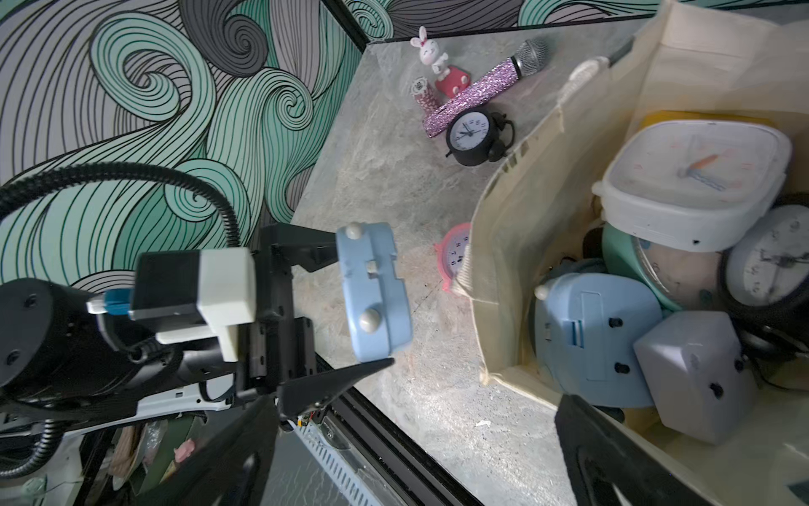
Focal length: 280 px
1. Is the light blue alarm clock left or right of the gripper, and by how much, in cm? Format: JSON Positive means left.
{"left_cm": 2.4}
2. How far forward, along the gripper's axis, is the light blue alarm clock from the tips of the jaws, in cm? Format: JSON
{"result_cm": 9.6}
